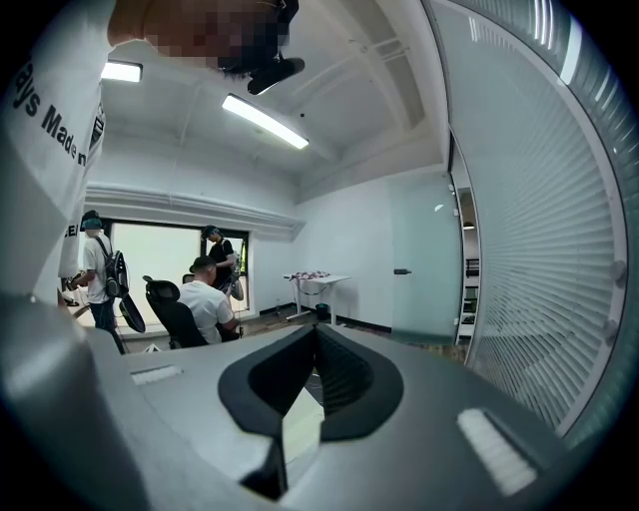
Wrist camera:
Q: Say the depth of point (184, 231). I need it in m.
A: 2.047 m.
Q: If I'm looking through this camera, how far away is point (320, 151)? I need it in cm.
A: 227.8 cm.
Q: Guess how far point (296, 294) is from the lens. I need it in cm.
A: 318.6 cm.
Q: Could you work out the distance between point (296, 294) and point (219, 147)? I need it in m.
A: 3.221 m.
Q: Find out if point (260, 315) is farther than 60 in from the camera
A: Yes.
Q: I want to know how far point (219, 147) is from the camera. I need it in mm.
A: 2057 mm.
